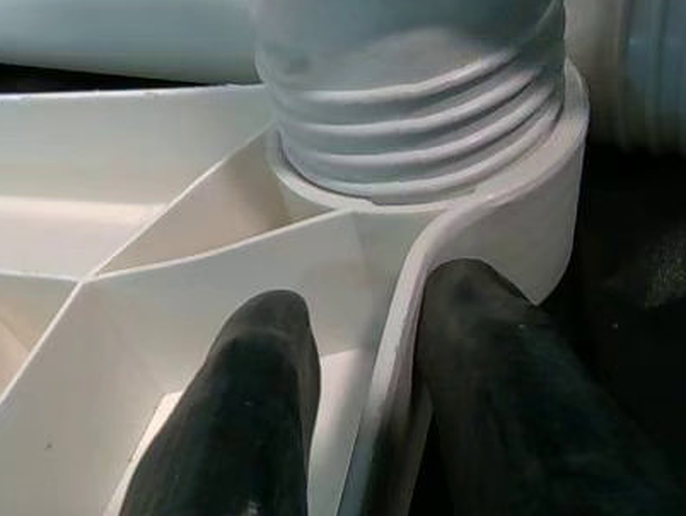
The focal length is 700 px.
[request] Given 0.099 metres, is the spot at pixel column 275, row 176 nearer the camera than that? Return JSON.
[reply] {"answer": false}
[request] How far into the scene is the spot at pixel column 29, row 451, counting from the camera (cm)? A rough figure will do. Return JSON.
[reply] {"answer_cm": 12}
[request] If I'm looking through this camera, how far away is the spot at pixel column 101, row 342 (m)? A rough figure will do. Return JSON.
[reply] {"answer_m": 0.14}
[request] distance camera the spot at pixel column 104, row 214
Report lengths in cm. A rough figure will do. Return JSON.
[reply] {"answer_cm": 21}
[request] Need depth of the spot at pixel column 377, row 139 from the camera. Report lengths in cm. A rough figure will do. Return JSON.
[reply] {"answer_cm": 10}
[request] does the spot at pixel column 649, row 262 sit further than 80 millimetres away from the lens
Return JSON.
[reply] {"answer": true}
